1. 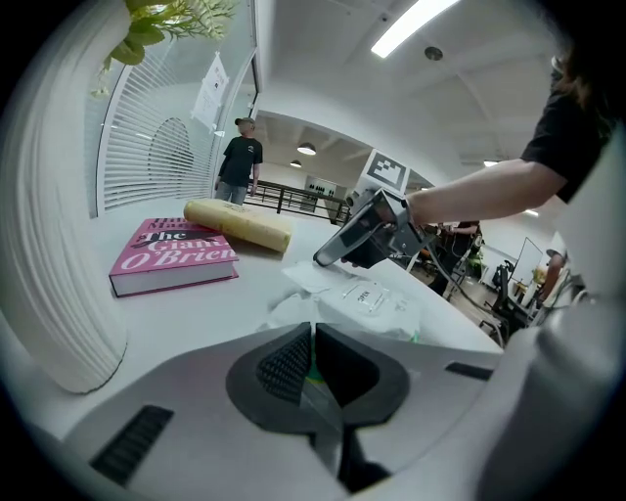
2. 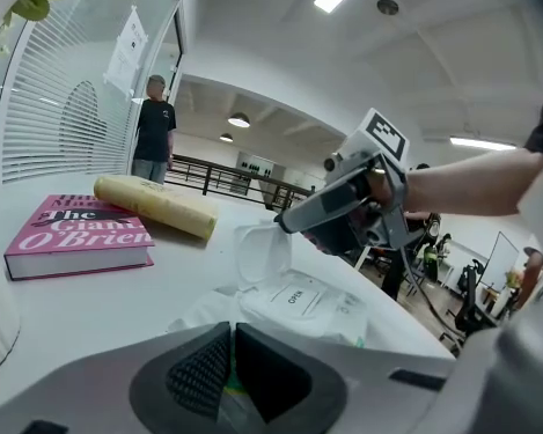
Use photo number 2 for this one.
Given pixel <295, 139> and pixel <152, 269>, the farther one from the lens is pixel <295, 139>.
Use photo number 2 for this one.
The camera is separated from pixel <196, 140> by 3.61 m.
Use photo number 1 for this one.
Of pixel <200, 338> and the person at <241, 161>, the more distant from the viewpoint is the person at <241, 161>.
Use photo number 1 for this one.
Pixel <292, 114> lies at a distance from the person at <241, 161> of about 1.25 m.
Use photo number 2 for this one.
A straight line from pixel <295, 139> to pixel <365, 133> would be 4.26 m long.
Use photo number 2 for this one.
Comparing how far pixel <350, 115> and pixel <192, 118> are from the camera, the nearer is pixel <350, 115>.
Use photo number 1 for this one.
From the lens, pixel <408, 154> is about 2.49 m away.
